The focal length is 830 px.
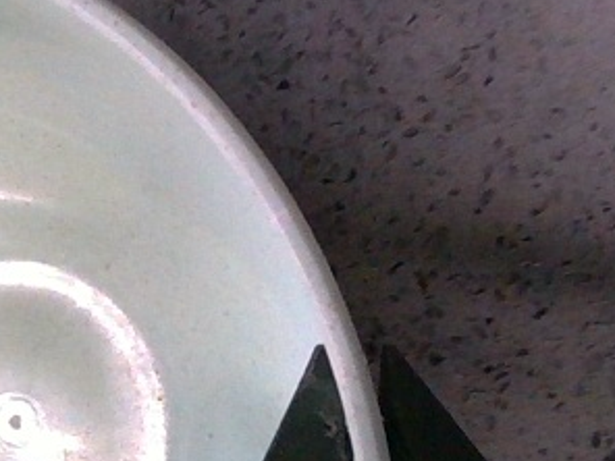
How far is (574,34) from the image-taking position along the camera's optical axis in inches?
6.06

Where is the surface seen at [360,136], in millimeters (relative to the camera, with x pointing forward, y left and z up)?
(152, -10, 17)

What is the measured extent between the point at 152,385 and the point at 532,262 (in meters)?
0.069

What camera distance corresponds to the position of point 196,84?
0.080 meters

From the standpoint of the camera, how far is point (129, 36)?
0.080 metres

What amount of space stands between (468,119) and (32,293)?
0.273 feet

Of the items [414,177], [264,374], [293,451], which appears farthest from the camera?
[414,177]

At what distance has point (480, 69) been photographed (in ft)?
0.503

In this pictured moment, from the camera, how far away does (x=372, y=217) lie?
0.150 metres

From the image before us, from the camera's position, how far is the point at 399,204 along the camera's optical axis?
15.0cm

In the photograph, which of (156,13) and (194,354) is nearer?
(194,354)

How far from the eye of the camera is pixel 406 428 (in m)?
0.083

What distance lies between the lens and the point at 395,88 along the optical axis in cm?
15.3

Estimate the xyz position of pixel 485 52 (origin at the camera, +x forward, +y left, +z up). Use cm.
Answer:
(15.4, -3.3, 3.3)

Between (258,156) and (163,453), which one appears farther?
(163,453)

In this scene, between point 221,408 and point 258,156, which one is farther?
point 221,408

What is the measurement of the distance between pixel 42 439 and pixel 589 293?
0.097m

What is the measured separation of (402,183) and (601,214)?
1.41 inches

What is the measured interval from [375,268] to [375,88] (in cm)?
3.3

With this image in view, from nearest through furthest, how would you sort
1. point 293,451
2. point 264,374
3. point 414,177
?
point 293,451 < point 264,374 < point 414,177

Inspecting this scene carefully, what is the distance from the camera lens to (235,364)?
0.420 ft

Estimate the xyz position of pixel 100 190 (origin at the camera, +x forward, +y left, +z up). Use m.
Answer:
(0.127, 0.032, 0.006)
